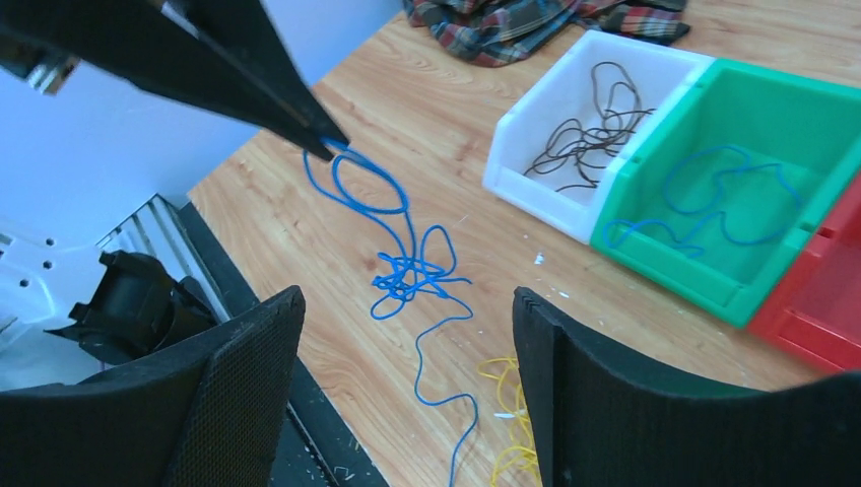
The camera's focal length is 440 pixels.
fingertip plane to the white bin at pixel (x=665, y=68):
28 cm
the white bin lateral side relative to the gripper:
Right
